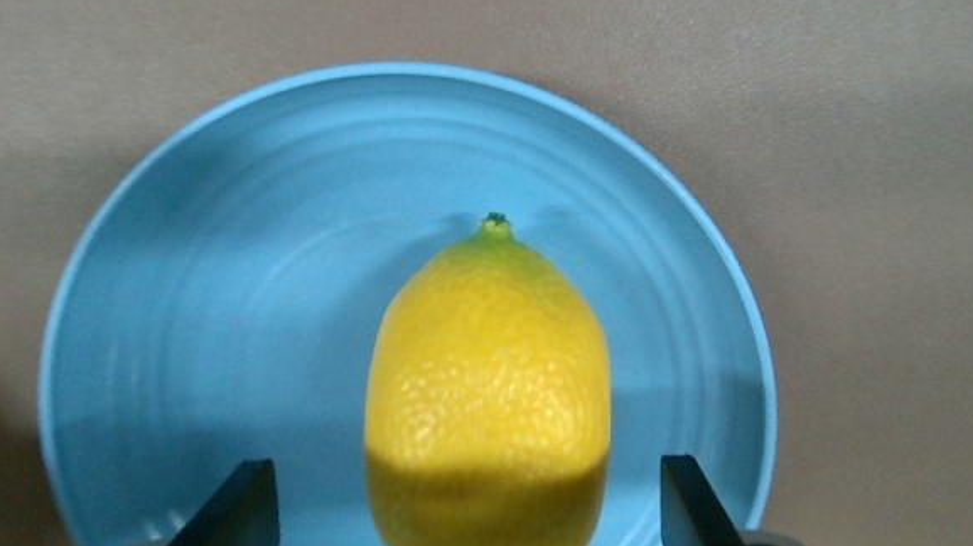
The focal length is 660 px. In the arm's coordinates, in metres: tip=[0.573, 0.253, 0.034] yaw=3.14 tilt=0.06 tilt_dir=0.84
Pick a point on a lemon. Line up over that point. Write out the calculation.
Lemon: at (488, 386)
Going straight down, the gripper lands at: (470, 465)
Error right in the image: about 0.007 m
Error up in the image: about 0.031 m
Image right, in the arm's axes = (cos(yaw), sin(yaw)) = (cos(3.14), sin(3.14)) = (-1.000, 0.002)
Image up, in the arm's axes = (-sin(yaw), cos(yaw)) = (-0.002, -1.000)
Move = error right * image right + error up * image up = 0.007 * (-1.000, 0.002) + 0.031 * (-0.002, -1.000) = (-0.007, -0.031) m
Target = tip + move = (0.573, 0.253) + (-0.007, -0.031) = (0.566, 0.222) m
Length of the move = sqrt((-0.007)^2 + (-0.031)^2) = 0.032 m
Lined up to begin with (within 0.02 m)? 0.032 >= 0.02, so no
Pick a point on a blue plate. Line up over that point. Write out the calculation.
Blue plate: at (230, 283)
Going straight down, the gripper lands at: (470, 465)
Error right in the image: about -0.070 m
Error up in the image: about 0.041 m
Image right, in the arm's axes = (cos(yaw), sin(yaw)) = (cos(3.14), sin(3.14)) = (-1.000, 0.002)
Image up, in the arm's axes = (-sin(yaw), cos(yaw)) = (-0.002, -1.000)
Move = error right * image right + error up * image up = -0.070 * (-1.000, 0.002) + 0.041 * (-0.002, -1.000) = (0.070, -0.041) m
Target = tip + move = (0.573, 0.253) + (0.070, -0.041) = (0.643, 0.212) m
Length of the move = sqrt(0.070^2 + (-0.041)^2) = 0.081 m
Lined up to begin with (within 0.02 m)? 0.081 >= 0.02, so no
